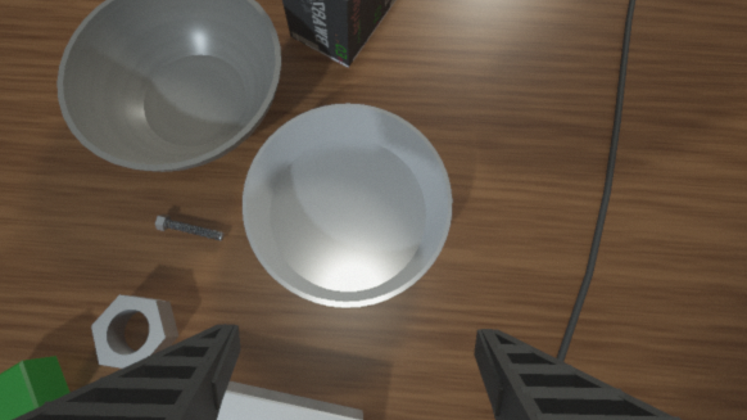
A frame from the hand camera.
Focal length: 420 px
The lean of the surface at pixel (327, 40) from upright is 0°.
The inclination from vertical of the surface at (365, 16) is 0°.
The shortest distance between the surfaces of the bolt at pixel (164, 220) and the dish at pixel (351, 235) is 0.022 metres.
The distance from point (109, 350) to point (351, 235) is 0.129 metres.
